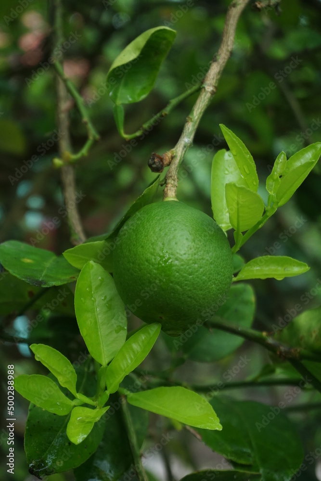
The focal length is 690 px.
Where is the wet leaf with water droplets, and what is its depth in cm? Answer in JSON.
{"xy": [99, 312], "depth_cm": 31.8}
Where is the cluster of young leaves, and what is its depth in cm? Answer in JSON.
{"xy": [111, 367], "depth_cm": 31.1}
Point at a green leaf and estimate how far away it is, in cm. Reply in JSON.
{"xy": [55, 437], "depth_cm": 34.1}
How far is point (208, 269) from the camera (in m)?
0.311
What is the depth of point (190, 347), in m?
0.460
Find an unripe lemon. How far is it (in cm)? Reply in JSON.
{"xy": [173, 266], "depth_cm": 30.3}
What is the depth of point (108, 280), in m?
0.327
